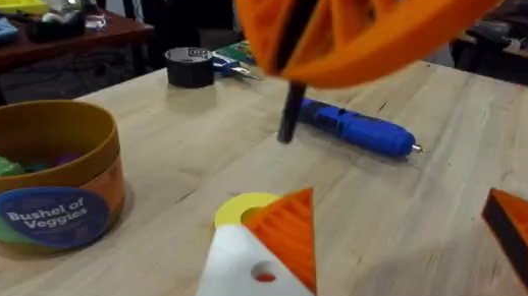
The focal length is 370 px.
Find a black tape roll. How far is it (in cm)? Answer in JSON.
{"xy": [190, 70], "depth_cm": 66.0}
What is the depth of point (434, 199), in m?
0.470
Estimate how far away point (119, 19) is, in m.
1.354
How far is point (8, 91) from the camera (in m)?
2.548
